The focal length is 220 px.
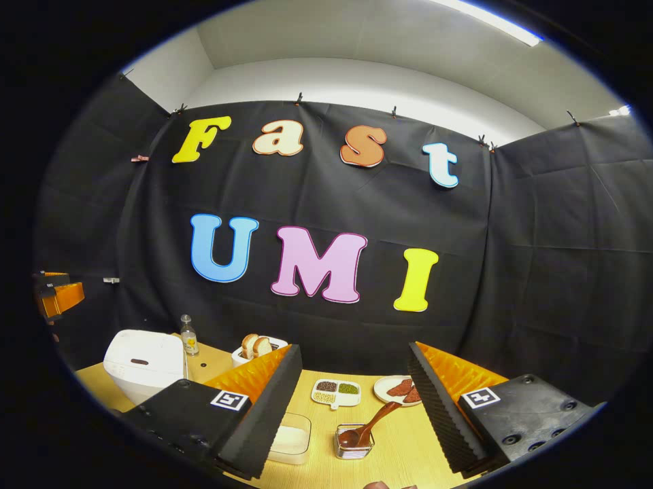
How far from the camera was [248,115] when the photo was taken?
2.822 feet

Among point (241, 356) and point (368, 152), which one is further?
point (368, 152)

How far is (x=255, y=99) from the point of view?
0.89m

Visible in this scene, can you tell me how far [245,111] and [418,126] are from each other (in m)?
0.92

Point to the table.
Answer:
[403,448]

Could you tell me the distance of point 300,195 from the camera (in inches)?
34.74

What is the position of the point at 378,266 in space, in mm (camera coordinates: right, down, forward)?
(209, 101, 863)

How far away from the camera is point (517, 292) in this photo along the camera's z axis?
67.3 centimetres

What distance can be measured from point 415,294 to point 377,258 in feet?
0.82

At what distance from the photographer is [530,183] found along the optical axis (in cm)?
69.7

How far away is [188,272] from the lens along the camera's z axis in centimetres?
81.9

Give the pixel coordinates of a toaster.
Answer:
(240, 360)

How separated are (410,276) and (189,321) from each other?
91.7cm

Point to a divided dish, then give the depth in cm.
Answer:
(336,392), 55.3 cm

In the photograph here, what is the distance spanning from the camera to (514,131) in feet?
3.35

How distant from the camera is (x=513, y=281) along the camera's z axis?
71.4 centimetres

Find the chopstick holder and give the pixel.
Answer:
(354, 454)

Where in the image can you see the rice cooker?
(145, 360)

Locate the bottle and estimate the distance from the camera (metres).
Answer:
(188, 337), 0.638 metres

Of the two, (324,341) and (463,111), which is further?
(463,111)

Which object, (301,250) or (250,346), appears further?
(301,250)

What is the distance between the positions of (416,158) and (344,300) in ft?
2.68

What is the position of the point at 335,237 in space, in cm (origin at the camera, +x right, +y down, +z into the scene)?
(3.6, -3.2, 86.9)
